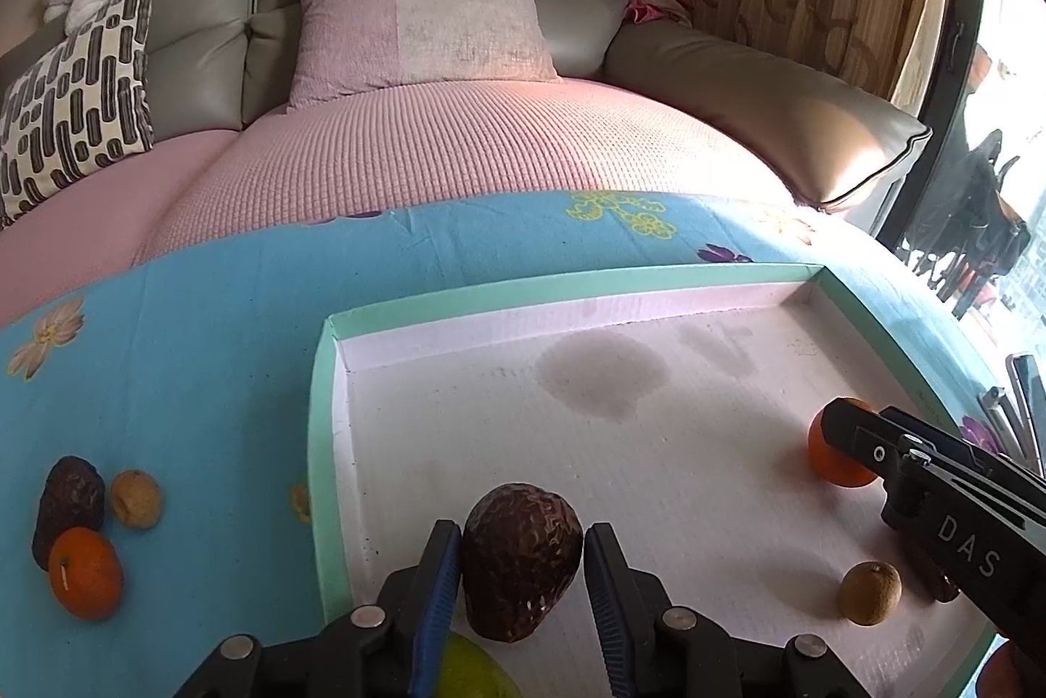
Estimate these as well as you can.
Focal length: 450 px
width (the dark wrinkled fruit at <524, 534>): 30 mm
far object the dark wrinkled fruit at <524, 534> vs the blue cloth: the blue cloth
